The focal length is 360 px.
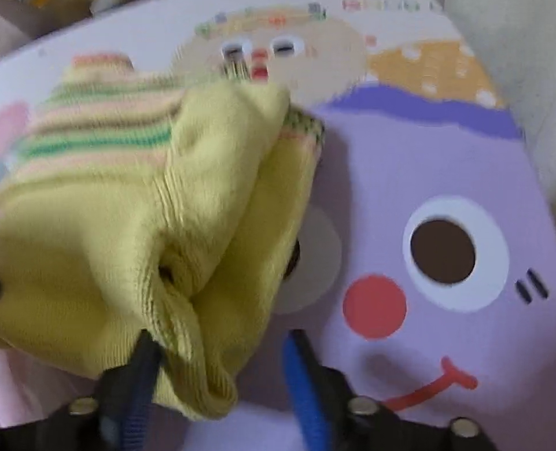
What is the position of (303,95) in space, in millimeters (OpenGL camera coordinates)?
(21, 96, -251)

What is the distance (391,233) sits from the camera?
19.2 centimetres

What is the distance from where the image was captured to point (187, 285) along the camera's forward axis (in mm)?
127

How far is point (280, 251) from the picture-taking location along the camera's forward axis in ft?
0.499

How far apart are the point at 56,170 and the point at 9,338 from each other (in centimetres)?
8.7

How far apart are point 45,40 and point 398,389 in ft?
1.988

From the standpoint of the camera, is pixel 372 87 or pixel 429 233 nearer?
pixel 429 233

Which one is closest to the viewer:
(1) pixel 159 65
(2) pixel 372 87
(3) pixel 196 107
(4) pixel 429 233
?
(3) pixel 196 107

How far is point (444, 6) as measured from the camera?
337mm

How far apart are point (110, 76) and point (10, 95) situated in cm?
29.5

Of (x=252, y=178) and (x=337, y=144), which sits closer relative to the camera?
(x=252, y=178)

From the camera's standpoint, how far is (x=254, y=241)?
152mm

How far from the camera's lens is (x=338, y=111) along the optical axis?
23.9cm

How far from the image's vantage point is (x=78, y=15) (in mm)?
524

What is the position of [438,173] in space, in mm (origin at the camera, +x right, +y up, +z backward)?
(102, 33, -207)

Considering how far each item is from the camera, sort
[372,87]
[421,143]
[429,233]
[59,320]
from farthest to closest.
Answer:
[372,87] > [421,143] > [429,233] > [59,320]

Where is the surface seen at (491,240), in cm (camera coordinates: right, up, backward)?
(12.7, -0.7, -18.2)

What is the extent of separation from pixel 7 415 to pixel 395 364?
246 mm

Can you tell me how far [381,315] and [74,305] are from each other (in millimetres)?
147

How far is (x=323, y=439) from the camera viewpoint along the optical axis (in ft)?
0.241

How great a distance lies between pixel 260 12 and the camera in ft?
1.051

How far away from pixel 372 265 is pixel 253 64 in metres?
0.193

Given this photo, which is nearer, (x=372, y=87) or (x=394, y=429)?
(x=394, y=429)
